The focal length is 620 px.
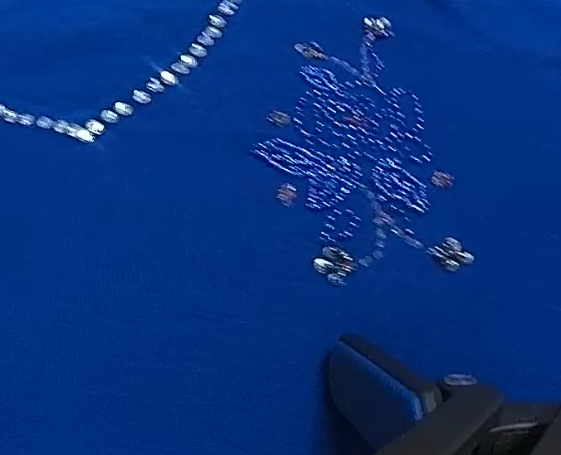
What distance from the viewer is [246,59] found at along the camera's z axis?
22.4 cm

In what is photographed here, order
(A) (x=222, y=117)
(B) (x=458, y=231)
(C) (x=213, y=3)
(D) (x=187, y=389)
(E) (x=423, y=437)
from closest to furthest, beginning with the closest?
1. (E) (x=423, y=437)
2. (D) (x=187, y=389)
3. (B) (x=458, y=231)
4. (A) (x=222, y=117)
5. (C) (x=213, y=3)

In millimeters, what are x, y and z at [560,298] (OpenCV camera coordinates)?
(82, 21, 164)

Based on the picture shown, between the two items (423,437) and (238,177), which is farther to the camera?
(238,177)

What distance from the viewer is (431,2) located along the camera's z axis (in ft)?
0.808

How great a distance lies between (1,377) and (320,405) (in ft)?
0.275

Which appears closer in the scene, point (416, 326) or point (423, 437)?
point (423, 437)

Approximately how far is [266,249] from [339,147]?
1.78 inches

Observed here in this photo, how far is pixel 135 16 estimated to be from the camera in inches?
9.56

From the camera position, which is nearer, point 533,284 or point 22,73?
point 533,284

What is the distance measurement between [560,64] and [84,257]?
0.193 meters

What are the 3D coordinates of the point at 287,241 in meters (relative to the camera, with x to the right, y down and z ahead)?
(0.002, 0.004, 0.176)

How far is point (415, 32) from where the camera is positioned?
0.766 ft

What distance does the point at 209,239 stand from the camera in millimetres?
176

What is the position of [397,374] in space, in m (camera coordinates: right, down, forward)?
(0.023, 0.028, 0.114)

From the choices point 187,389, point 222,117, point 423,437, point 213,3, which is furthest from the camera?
point 213,3

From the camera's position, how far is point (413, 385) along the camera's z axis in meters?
0.107

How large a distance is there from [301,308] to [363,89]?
0.089 meters

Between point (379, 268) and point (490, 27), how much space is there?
0.422ft

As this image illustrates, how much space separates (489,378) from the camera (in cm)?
15.1

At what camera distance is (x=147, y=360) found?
15.4 centimetres

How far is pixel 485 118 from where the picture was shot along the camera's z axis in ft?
0.673

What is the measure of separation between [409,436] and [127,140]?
14.7cm
